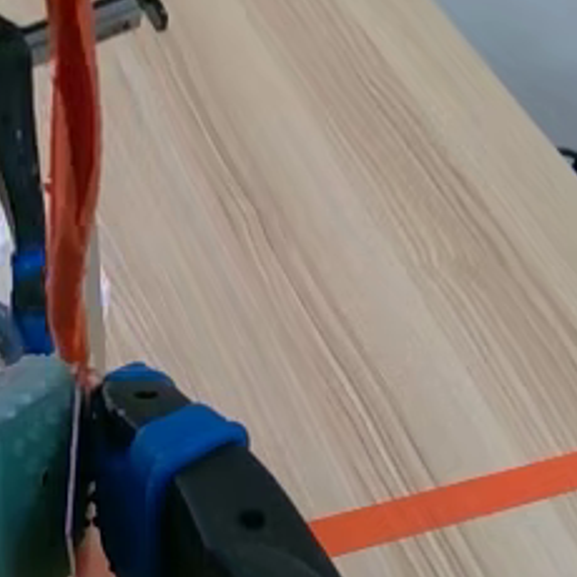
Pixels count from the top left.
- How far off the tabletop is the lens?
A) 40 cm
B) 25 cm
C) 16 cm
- A) 40 cm
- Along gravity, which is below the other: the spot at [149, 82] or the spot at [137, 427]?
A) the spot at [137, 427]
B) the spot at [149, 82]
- B) the spot at [149, 82]
